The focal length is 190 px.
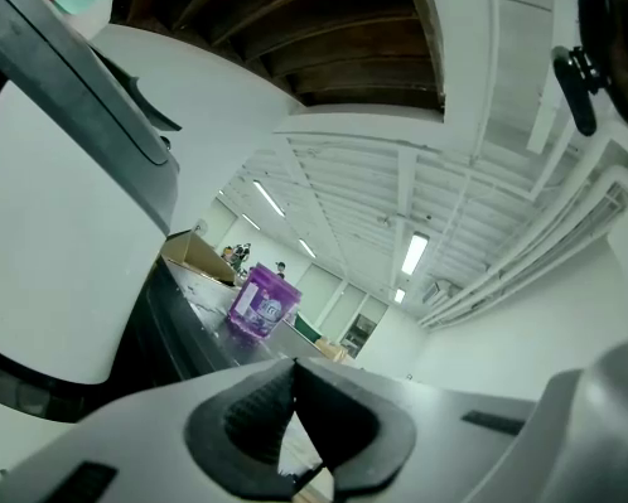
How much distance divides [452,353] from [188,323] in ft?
13.539

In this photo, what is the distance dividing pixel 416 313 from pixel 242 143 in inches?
192.30

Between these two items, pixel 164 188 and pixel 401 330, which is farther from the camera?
pixel 401 330

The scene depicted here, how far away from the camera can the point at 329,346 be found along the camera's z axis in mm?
4465

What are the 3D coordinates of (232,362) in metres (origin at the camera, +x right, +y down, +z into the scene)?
(-0.130, 0.181, 0.263)

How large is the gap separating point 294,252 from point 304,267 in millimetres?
515

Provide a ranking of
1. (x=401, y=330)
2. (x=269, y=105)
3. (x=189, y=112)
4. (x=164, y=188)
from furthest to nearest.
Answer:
(x=401, y=330)
(x=269, y=105)
(x=189, y=112)
(x=164, y=188)

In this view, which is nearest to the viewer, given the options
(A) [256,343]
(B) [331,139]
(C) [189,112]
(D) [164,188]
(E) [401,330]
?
(D) [164,188]

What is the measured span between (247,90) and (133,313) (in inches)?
64.48

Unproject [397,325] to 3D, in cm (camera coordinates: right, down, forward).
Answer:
(209.4, 179.6, 435.1)

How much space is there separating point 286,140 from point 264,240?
10.593 ft

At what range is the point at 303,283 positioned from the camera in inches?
206.27

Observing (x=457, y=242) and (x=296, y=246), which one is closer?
(x=457, y=242)

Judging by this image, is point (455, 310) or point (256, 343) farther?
point (455, 310)

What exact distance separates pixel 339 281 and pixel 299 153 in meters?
3.383

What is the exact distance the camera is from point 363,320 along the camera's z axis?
4.553 m

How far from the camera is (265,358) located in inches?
14.24

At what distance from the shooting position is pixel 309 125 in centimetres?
171.1

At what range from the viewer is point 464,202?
1639 millimetres

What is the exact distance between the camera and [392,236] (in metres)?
3.040

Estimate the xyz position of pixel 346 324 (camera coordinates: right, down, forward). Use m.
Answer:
(0.832, 1.827, 4.583)

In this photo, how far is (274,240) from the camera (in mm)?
5179

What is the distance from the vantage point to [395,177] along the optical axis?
201.5cm
